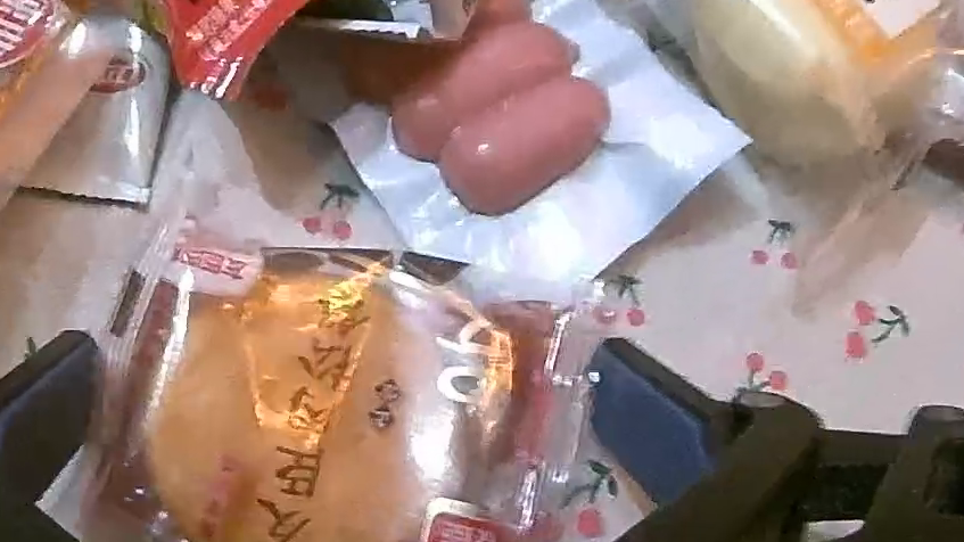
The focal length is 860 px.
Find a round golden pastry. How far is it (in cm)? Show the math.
Pixel: (311, 415)
Edge pixels: (177, 357), (448, 493)
Apparent size = sqrt((448 - 177)**2 + (493 - 357)**2) = 303 px
True size ~ 4.8 cm
Depth = focal length * true size / apparent size = 860 * 4.8 / 303 = 13.6 cm
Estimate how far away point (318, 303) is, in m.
0.137
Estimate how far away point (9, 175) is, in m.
0.149
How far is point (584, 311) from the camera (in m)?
0.154
